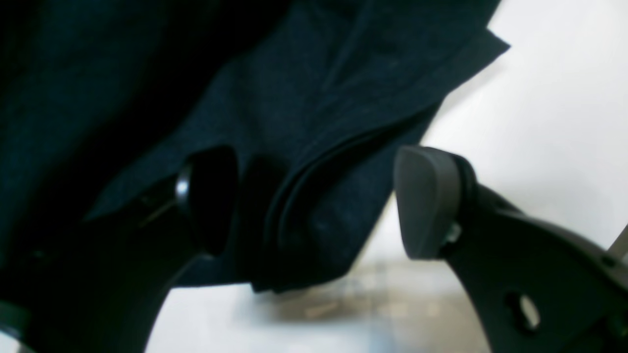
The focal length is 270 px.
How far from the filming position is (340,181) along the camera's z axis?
0.145 m

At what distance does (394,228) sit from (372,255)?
0.018 metres

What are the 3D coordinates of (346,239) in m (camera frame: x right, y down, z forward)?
(0.014, 0.031, 0.139)

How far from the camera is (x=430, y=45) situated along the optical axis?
14.9cm

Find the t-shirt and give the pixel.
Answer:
(303, 195)

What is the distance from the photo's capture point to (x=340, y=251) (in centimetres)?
13.9

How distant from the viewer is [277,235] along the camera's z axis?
137mm

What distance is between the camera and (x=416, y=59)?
0.491 feet

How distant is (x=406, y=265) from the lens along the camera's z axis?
0.138m

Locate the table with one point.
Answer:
(539, 122)

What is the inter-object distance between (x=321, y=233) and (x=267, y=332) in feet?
0.195

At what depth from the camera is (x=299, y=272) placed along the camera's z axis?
13.6 centimetres

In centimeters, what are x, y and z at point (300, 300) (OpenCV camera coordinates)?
(-1.0, 6.3, 13.9)

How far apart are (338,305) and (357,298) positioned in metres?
0.011

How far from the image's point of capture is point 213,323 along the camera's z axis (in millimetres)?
140

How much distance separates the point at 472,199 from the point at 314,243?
8.6cm
